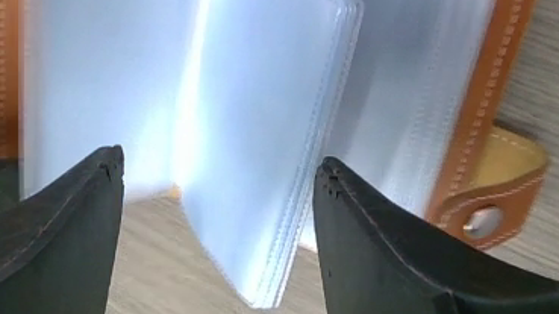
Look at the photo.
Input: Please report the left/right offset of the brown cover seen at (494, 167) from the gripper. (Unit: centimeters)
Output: right: 7.5 cm
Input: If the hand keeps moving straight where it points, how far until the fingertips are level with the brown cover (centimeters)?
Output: 0.5 cm
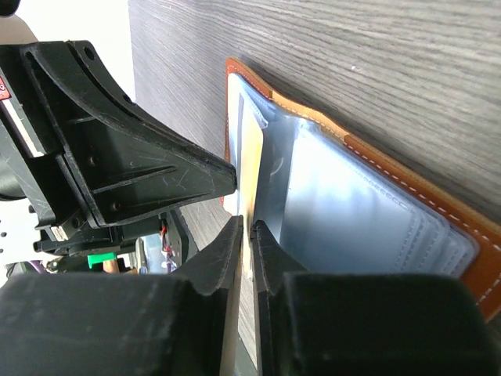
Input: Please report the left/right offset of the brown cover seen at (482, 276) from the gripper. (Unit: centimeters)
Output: right: 5.8 cm
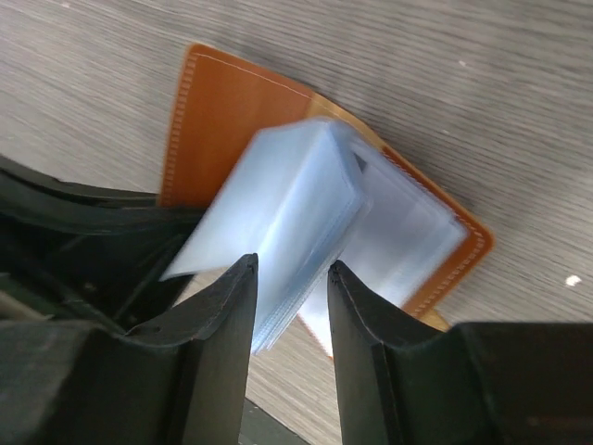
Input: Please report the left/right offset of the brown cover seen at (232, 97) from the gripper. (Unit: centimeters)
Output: left: 2.6 cm
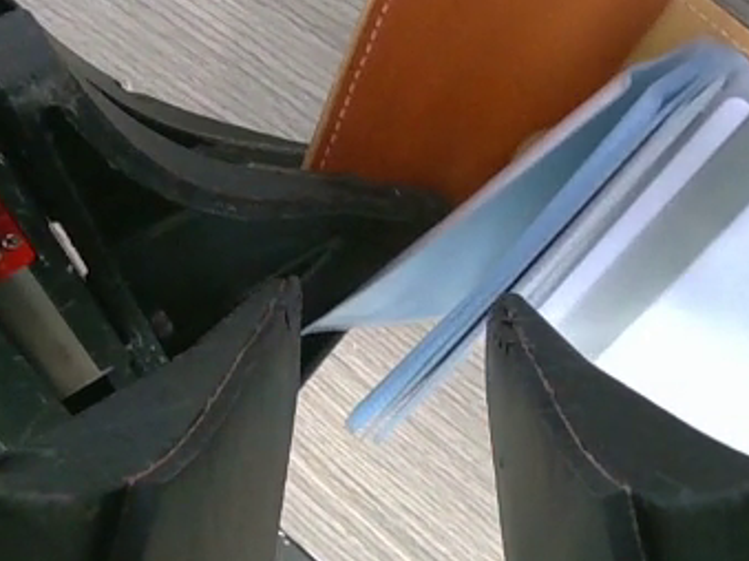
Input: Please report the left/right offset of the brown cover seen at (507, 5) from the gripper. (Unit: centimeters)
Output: right: 2.4 cm
